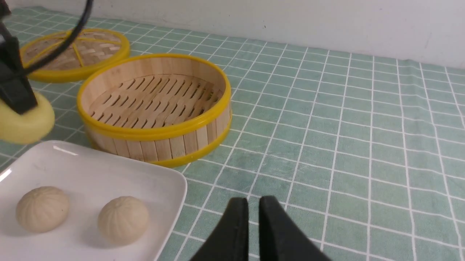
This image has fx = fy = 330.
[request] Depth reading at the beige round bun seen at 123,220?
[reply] Approximately 34.6 centimeters
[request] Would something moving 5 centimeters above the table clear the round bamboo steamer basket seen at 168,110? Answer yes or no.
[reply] No
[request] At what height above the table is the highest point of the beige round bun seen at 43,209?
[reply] Approximately 4.8 centimeters
